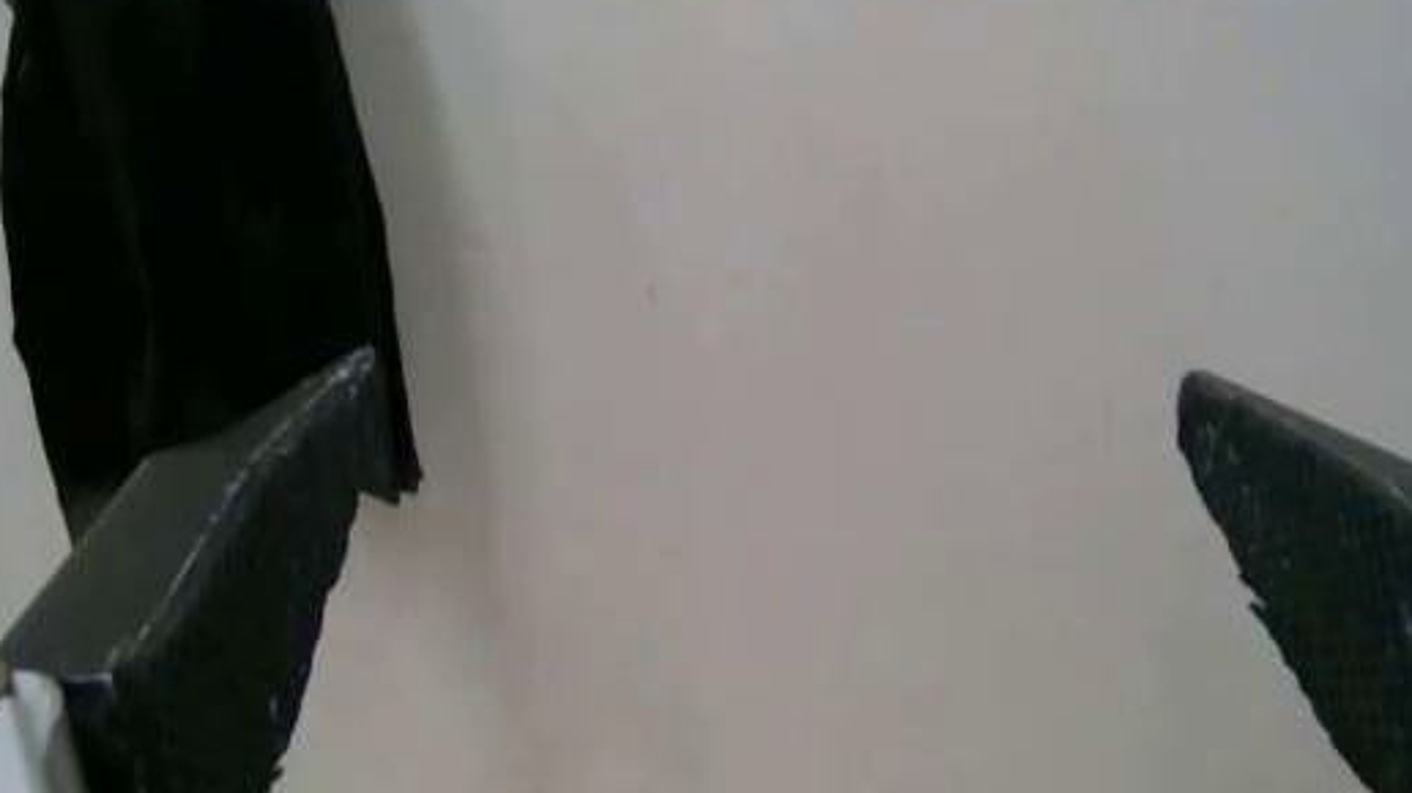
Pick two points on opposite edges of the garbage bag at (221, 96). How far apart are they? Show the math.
True size ≈ 17.0 cm
Opposite edges: (3, 129), (347, 78)
Size in pixels = √((347 - 3)² + (129 - 78)²) = 348 px
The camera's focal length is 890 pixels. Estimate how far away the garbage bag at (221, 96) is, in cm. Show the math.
Distance = focal length · true size / size in pixels = 890 · 17.0 / 348 = 43.5 cm
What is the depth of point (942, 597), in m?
0.544
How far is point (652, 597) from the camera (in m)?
0.564
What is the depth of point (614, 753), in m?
0.591
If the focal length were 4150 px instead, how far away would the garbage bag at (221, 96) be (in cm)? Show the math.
Distance = focal length · true size / size in pixels = 4150 · 17.0 / 348 = 202.7 cm
